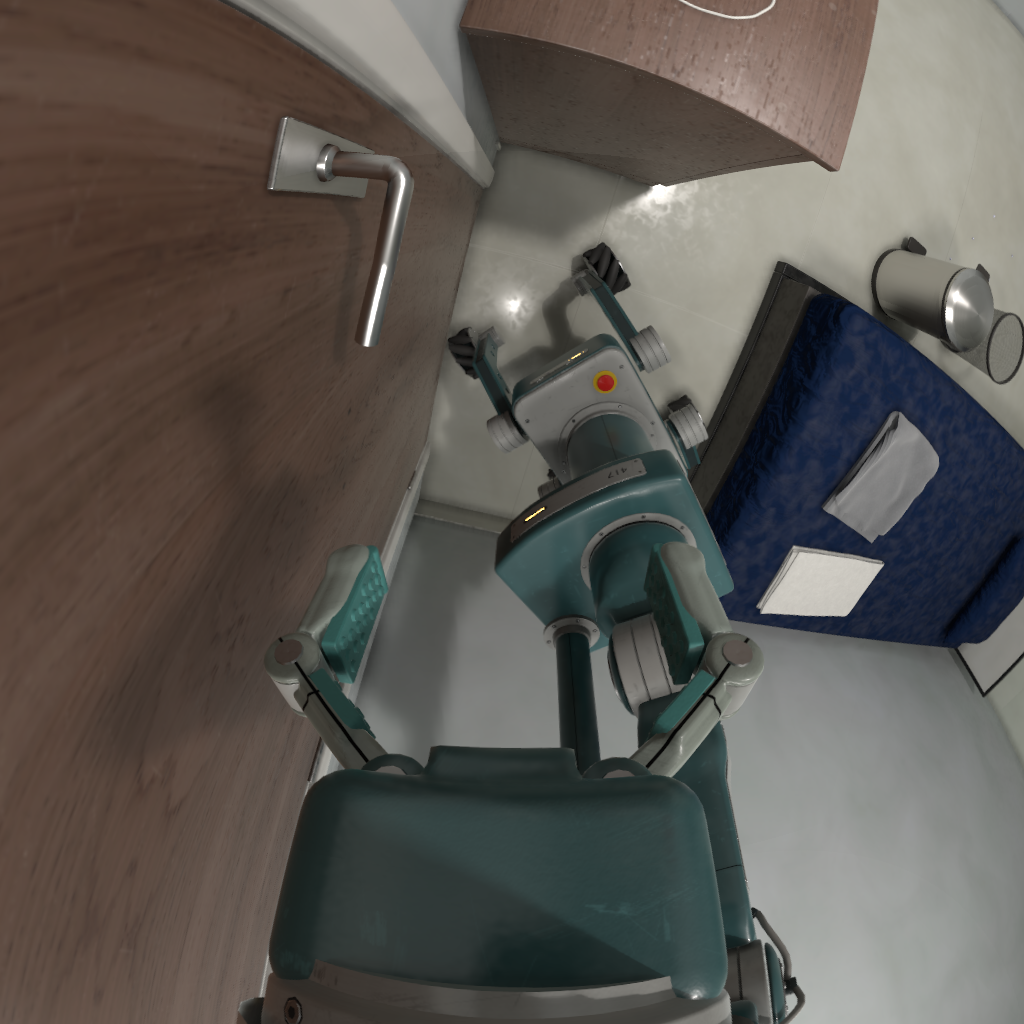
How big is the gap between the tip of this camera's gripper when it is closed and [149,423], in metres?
0.16

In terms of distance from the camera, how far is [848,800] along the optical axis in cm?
91.2

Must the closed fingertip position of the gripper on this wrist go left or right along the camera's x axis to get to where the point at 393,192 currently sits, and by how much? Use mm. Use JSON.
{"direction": "left", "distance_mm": 69}

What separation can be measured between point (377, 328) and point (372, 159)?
11.0 cm

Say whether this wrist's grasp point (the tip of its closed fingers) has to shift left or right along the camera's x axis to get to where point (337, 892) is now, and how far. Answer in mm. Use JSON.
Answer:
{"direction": "left", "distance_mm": 21}

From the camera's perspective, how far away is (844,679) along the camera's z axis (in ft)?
4.39

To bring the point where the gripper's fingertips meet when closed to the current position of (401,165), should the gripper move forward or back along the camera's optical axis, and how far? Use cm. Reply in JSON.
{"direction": "forward", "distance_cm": 8.9}

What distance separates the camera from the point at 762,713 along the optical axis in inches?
45.32

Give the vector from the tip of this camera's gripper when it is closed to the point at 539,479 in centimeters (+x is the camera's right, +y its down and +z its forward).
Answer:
(9.1, -12.2, 140.2)

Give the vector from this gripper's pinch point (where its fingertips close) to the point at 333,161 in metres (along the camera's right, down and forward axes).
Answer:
(-0.106, -0.220, 0.082)

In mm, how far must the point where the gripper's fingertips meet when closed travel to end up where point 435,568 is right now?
1242

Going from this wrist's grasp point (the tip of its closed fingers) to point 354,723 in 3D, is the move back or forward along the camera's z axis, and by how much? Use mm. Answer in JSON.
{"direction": "back", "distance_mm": 46}

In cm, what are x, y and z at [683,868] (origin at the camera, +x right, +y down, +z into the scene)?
(2.0, 4.2, 4.1)

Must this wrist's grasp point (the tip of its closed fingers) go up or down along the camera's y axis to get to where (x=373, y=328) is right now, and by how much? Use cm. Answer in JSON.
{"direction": "up", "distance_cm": 13.1}

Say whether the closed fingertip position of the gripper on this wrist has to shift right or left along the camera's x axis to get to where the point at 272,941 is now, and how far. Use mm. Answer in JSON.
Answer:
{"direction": "left", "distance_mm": 30}

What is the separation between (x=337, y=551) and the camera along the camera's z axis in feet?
0.37

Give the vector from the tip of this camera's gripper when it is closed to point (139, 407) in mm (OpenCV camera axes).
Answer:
(-149, -56, 19)

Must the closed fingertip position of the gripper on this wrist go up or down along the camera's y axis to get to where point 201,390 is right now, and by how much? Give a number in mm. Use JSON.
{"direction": "up", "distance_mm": 73}
